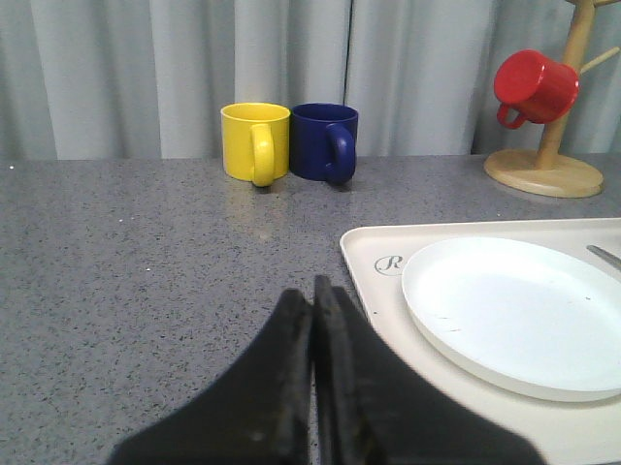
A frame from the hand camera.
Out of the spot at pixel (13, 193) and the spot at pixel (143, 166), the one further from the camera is the spot at pixel (143, 166).
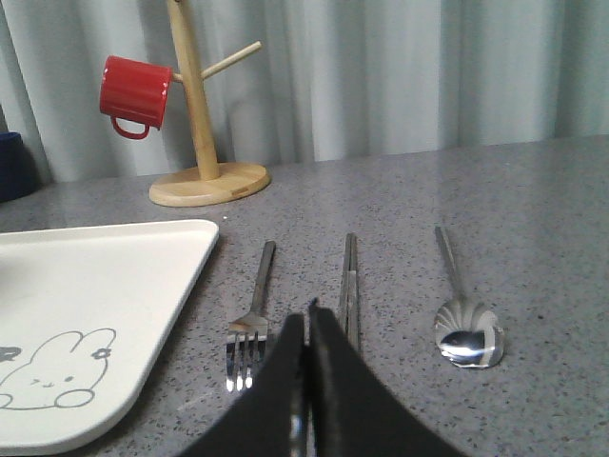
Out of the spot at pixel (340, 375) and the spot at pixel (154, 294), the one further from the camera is the spot at pixel (154, 294).
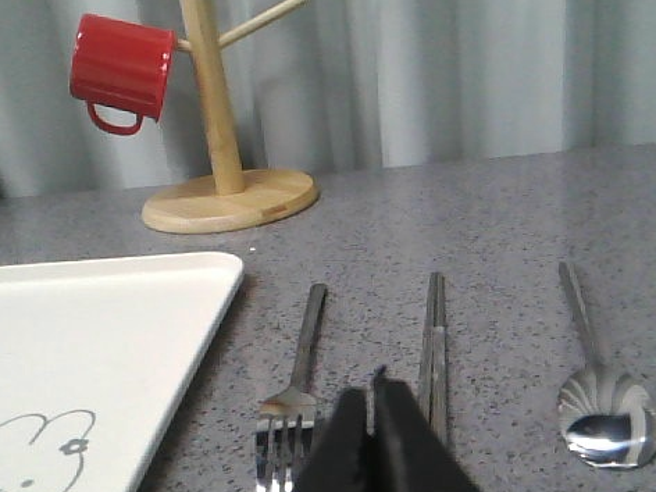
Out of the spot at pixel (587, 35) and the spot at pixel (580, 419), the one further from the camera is the spot at pixel (587, 35).
